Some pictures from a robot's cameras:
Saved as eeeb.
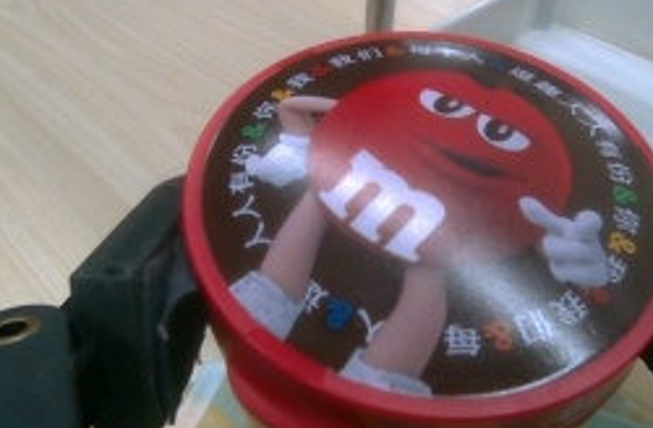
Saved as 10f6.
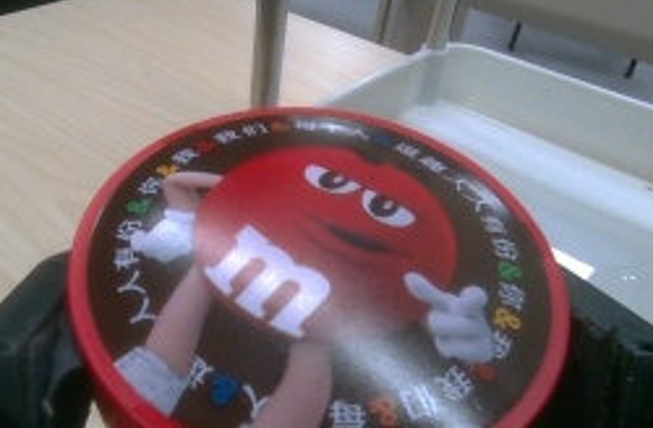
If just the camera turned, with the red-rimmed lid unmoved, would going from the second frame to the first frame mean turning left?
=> Yes
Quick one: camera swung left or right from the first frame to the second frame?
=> Right
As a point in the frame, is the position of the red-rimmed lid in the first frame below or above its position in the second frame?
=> Above
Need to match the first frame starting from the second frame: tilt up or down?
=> Down
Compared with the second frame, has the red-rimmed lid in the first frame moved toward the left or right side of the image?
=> Right
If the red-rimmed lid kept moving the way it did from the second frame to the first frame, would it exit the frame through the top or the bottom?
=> The top
